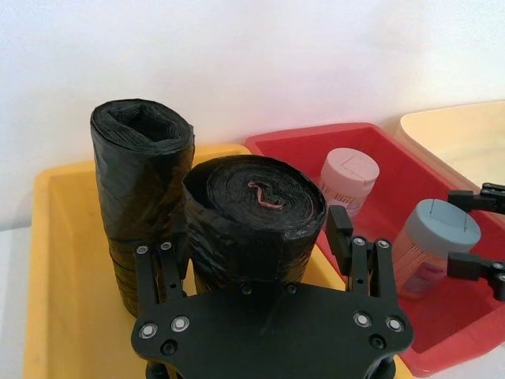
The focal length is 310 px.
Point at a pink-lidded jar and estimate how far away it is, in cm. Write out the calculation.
Pixel: (349, 173)
Opposite edges: (323, 166), (369, 193)
Apparent size = sqrt((369 - 323)^2 + (193 - 166)^2) = 53 px
Real size: about 5.2 cm
Distance = focal length * real size / apparent size = 310 * 5.2 / 53 = 30.4 cm
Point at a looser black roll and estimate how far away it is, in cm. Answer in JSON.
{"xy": [155, 162], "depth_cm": 13.4}
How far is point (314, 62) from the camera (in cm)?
31.3
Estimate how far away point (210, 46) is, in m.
0.252
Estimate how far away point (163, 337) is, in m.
0.097
